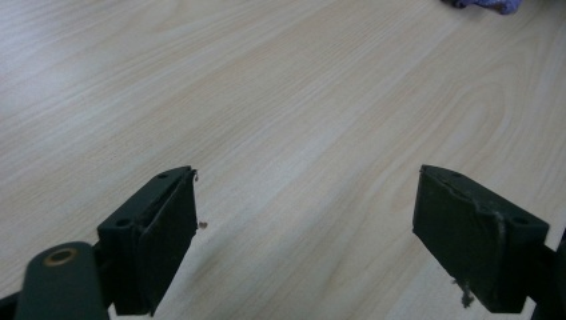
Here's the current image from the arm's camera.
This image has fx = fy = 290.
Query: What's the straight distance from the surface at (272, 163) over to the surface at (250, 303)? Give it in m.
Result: 0.063m
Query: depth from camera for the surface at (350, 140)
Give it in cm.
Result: 15.4cm
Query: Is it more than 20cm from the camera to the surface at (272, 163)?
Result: No
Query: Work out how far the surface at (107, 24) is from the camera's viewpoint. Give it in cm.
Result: 18.2cm
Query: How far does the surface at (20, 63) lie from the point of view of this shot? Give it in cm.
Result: 15.9cm
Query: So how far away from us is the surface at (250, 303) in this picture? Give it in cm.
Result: 10.9cm
